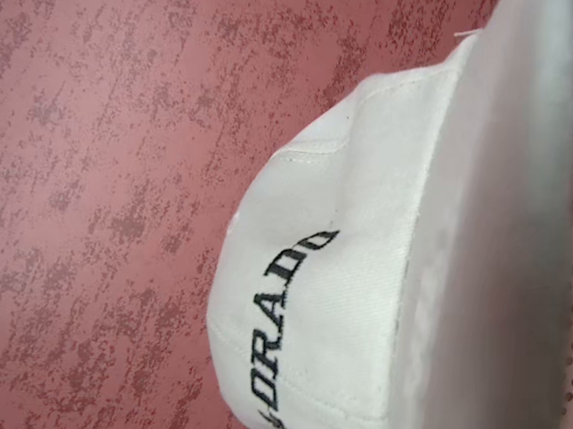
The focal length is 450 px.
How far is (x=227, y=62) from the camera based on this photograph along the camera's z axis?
1.347 feet

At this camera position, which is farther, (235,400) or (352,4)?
(352,4)

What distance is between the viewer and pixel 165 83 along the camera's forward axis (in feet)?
1.349

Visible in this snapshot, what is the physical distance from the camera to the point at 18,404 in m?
0.413

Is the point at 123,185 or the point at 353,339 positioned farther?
the point at 123,185

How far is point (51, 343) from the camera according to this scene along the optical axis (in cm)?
41.3

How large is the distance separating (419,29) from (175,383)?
367 mm

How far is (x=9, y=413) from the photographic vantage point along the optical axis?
414mm

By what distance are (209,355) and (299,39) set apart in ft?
0.884

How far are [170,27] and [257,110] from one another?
0.093 m

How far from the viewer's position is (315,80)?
410 millimetres

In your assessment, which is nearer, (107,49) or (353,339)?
(353,339)

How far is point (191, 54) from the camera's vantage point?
0.411 meters

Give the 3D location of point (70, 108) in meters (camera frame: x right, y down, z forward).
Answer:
(-0.163, -0.078, 0.411)

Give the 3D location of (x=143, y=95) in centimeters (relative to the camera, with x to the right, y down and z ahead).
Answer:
(-11.1, -9.1, 41.1)

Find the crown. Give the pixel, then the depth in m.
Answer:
[335, 274], 0.123 m

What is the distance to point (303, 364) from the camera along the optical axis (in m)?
0.126

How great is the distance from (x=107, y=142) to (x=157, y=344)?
161mm
